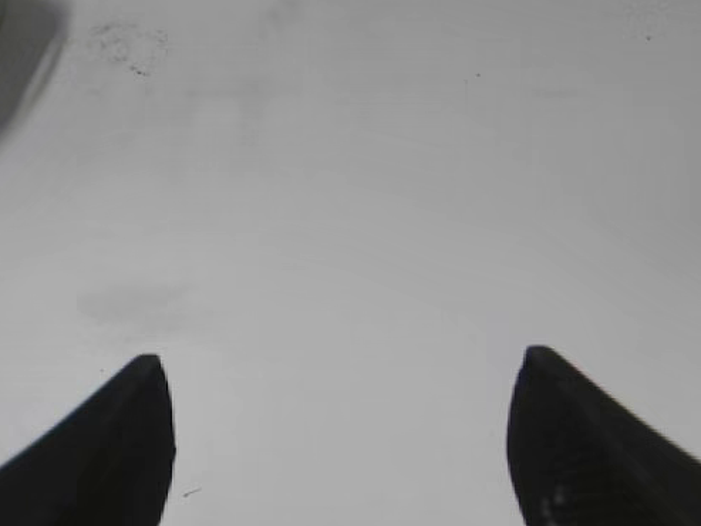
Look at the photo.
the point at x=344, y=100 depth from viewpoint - 17in
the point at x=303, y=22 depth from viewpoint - 18in
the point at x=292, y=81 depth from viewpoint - 17in
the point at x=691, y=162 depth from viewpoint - 16in
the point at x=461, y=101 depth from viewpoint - 17in
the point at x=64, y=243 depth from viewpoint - 14in
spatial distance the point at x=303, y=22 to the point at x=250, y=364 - 9in
